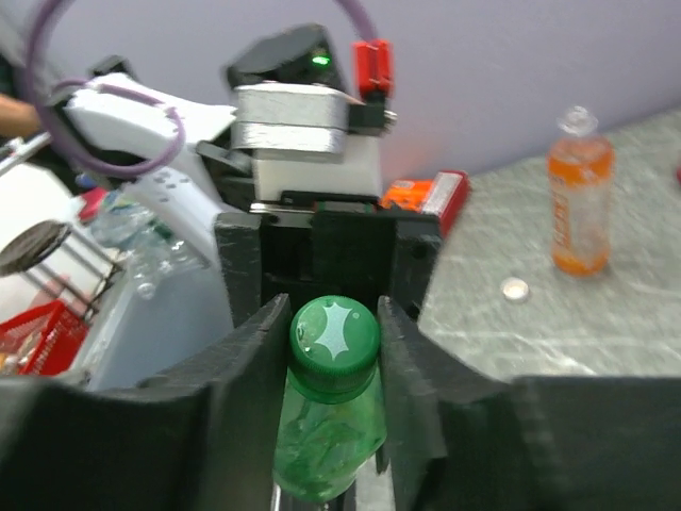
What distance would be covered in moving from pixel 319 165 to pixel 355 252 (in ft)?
0.153

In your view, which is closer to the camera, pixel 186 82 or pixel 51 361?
pixel 186 82

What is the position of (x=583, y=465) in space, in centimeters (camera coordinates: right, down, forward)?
(1.7, 1.5, 2.9)

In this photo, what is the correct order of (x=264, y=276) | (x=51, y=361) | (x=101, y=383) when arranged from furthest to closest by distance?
(x=51, y=361) > (x=101, y=383) > (x=264, y=276)

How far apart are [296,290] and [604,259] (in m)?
0.453

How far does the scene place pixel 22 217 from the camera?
211.9cm

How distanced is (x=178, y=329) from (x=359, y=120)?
2.705ft

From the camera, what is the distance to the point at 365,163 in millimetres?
190

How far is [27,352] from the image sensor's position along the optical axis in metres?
1.297

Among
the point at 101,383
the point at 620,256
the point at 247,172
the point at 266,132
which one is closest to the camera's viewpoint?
the point at 266,132

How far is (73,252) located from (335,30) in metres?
2.142

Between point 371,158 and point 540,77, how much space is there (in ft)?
2.026

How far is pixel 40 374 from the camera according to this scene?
127.1 cm

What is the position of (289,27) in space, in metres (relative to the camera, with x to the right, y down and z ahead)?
(-0.087, -0.336, 0.618)

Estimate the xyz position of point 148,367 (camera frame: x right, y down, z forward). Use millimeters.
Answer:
(-401, 230, 834)

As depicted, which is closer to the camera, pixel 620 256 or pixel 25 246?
pixel 620 256

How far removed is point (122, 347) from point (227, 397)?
2.961 feet

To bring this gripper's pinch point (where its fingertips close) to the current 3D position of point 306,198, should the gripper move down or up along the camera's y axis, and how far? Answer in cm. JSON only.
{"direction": "up", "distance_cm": 4.5}

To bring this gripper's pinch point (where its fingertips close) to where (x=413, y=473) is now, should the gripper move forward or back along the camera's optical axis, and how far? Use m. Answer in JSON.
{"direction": "back", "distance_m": 0.081}

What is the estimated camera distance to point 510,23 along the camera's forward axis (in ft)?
2.027

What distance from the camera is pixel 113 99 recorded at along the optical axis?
379mm

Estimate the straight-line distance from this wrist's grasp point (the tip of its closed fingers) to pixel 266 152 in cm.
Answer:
6.2

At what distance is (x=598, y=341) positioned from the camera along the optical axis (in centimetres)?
47.3

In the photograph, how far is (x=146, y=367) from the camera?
834 mm

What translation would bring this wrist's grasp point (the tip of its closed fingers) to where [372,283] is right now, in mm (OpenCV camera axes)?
(18, -2, 74)

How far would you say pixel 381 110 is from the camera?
0.516ft

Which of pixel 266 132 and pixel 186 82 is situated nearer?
pixel 266 132
